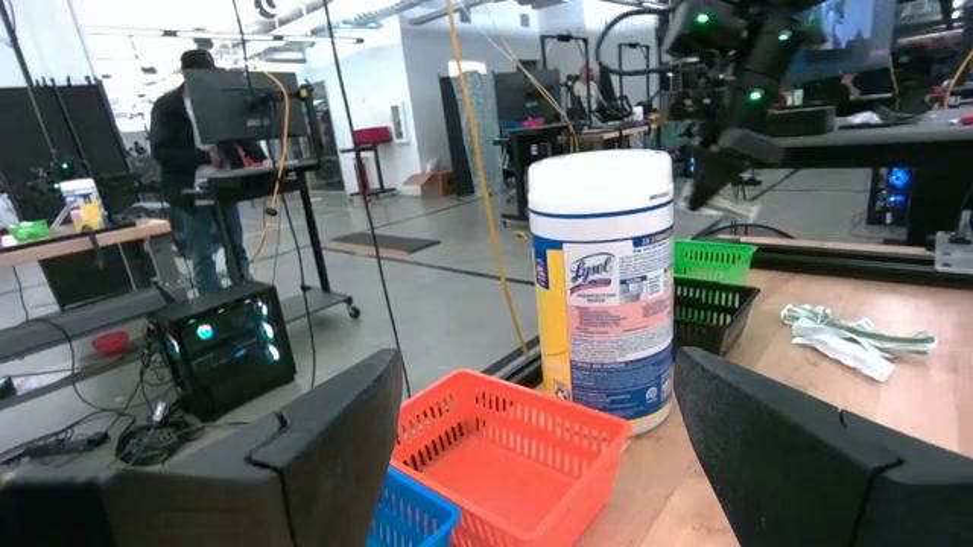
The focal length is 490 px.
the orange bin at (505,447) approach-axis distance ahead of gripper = 0.218 m
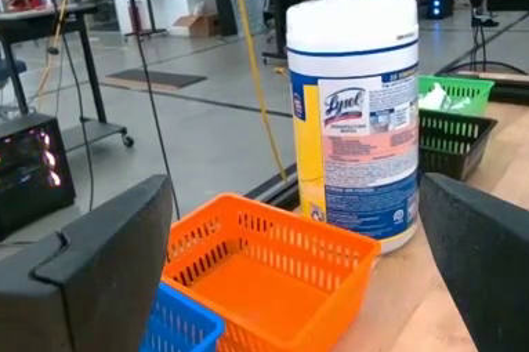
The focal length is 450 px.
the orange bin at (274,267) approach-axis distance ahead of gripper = 0.212 m
